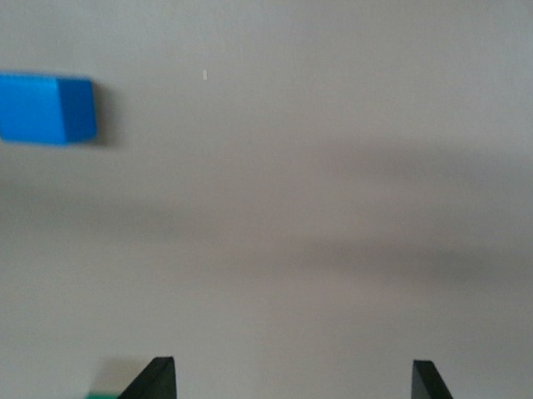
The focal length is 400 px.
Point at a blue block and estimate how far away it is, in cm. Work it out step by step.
Pixel: (44, 109)
Endpoints: (40, 144), (44, 75)
Apparent span = √((44 - 40)² + (144 - 75)²) = 69 px
True span ≈ 5.1 cm
Distance from the camera = focal length × true span / apparent span = 400 × 5.1 / 69 = 29.6 cm
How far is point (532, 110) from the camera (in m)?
0.357
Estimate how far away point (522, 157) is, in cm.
37.2
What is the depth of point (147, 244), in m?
0.389
